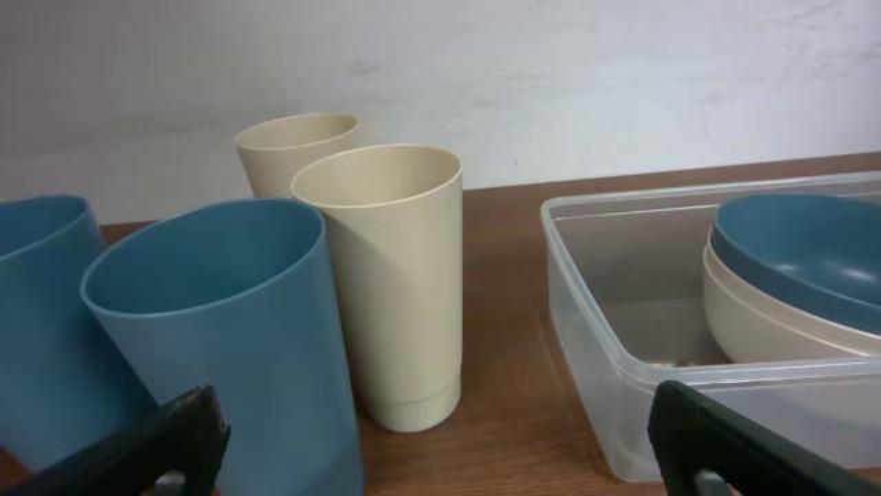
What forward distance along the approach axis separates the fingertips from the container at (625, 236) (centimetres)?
25.7
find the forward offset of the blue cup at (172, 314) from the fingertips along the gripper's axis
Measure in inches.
2.3
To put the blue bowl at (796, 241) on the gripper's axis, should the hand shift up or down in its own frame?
down
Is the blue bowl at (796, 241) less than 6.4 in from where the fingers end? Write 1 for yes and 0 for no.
0
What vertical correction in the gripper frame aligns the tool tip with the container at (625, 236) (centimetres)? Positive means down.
7.7
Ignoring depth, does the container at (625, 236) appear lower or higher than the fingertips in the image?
higher
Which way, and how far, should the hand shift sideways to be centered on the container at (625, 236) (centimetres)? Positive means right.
14.7
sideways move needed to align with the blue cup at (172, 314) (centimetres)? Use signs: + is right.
-9.4
